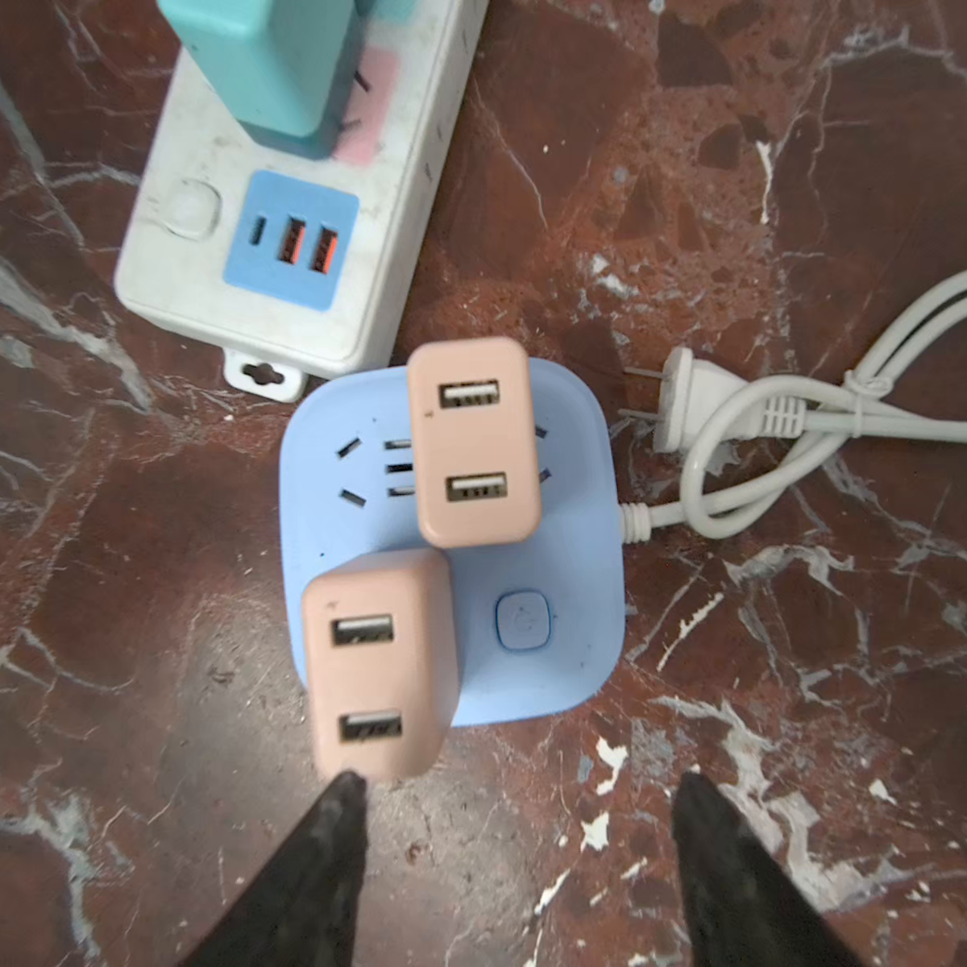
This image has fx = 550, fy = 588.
Poking the light-blue square socket block at pixel [538, 670] so it drifts away from the white power strip: left or right side, as the camera sees it? Return JSON.
=> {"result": "left"}
To push the light-blue square socket block at pixel [538, 670] closer to the white power strip, which way in the camera image should the gripper shove it, left or right? Return JSON.
=> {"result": "left"}
For a loop over y counting down from height-1 in top-left-origin pixel coordinates, which is reached first, the white power strip or the light-blue square socket block at pixel [538, 670]? Return JSON.
=> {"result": "the light-blue square socket block"}
If you rotated this photo by 180 degrees, would the light-blue square socket block at pixel [538, 670] be the higher of the two, compared with the white power strip? Return JSON.
=> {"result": "yes"}
